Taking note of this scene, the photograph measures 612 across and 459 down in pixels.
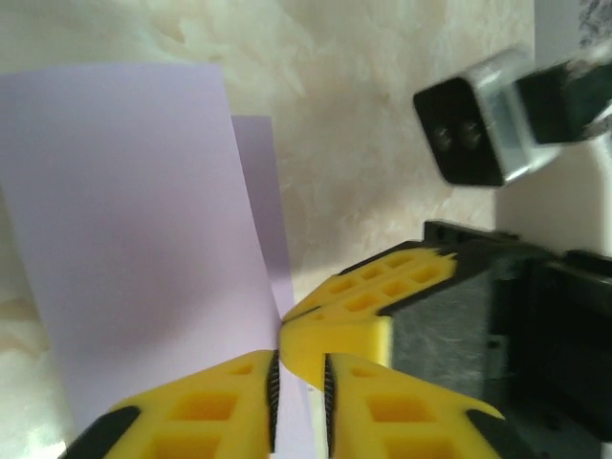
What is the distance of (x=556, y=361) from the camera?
11.4 cm

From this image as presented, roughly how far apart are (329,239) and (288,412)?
3.80 inches

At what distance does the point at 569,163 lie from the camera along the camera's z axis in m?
0.124

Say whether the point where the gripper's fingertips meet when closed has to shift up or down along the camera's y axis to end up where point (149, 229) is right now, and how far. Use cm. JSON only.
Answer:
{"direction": "up", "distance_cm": 3.5}

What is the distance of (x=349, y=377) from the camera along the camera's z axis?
0.076 m

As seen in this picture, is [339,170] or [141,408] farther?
[339,170]

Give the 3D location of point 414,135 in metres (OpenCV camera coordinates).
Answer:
(0.087, -0.074, 0.285)

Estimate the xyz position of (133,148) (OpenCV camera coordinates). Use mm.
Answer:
(-62, -31, 140)

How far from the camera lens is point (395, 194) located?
0.267 meters

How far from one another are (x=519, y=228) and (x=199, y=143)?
13.6 centimetres

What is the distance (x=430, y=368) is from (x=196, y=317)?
3.80 inches

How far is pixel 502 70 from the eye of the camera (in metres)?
0.111

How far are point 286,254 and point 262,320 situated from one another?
1.39 inches

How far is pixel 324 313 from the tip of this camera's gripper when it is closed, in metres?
0.032

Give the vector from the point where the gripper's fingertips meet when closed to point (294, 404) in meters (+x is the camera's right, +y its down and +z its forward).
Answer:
(-0.004, 0.058, 0.108)

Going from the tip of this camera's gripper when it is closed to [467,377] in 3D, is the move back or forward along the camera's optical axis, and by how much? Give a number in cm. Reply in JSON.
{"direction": "forward", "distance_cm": 2.0}

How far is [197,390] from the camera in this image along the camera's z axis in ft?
0.233

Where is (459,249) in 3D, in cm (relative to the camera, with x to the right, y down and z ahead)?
(5.6, 0.6, 13.2)

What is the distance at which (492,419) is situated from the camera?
62 mm

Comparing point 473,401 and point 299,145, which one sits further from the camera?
point 299,145

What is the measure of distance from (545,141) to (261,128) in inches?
4.65

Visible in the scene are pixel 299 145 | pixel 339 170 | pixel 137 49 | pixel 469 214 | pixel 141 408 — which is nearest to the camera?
pixel 141 408

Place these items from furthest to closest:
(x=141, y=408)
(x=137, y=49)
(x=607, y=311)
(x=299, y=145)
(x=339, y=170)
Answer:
(x=339, y=170), (x=299, y=145), (x=137, y=49), (x=607, y=311), (x=141, y=408)

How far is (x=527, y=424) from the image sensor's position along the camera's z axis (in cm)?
12.0

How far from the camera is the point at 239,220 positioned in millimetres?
174

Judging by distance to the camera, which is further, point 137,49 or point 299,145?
point 299,145

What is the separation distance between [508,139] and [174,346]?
0.472ft
